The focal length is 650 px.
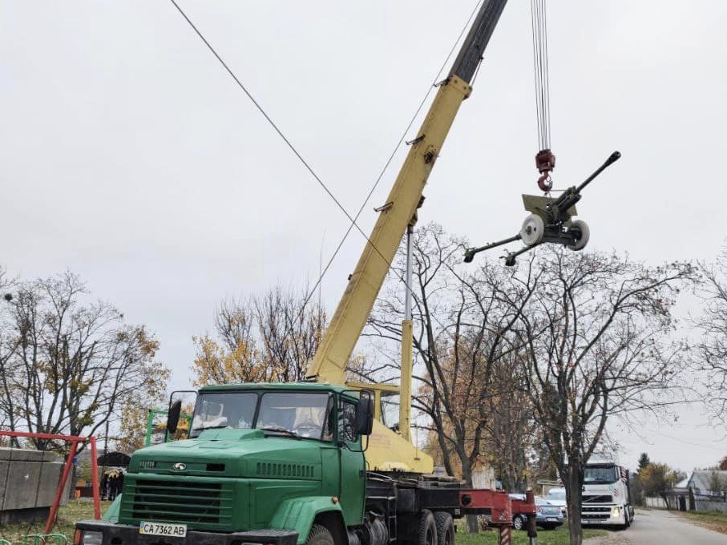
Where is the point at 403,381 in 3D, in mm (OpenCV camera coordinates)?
(739, 2002, 11925)

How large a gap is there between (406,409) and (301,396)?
451cm

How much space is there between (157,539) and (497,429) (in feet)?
65.4

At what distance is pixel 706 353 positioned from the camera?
23229 mm

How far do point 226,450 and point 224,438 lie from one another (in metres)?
0.86

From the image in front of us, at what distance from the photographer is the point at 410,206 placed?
12137 mm

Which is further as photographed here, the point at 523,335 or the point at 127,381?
the point at 127,381

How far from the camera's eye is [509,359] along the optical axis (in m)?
22.2

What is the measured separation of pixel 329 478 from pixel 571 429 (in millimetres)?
11482

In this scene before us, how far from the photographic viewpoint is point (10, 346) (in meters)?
33.7

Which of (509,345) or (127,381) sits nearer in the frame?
(509,345)

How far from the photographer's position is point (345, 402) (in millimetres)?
8179

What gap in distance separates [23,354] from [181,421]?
2871 cm

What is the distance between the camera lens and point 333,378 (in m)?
10.6

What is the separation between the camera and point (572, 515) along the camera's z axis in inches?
681

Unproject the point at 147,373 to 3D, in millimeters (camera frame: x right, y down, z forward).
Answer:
(-12864, 6037, 39025)

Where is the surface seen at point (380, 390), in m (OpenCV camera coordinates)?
(0.28, 1.98, 10.85)

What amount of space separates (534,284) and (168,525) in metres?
15.0

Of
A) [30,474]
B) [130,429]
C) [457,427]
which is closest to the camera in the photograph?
[30,474]

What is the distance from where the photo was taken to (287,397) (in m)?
7.83

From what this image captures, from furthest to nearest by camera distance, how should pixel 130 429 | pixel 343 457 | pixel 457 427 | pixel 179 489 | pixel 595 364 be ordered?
1. pixel 130 429
2. pixel 457 427
3. pixel 595 364
4. pixel 343 457
5. pixel 179 489

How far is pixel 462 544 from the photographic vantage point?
53.4 feet

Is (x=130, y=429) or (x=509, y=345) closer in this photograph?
(x=509, y=345)
